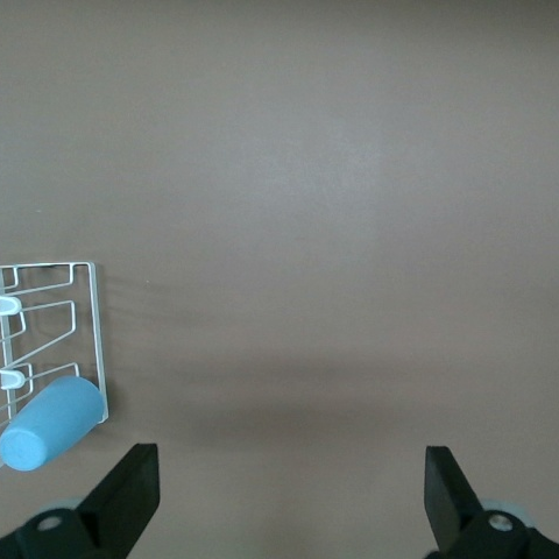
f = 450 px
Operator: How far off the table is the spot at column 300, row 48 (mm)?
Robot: ~0 millimeters
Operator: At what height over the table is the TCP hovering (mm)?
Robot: ~468 millimeters
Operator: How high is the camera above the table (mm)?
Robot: ~626 millimeters
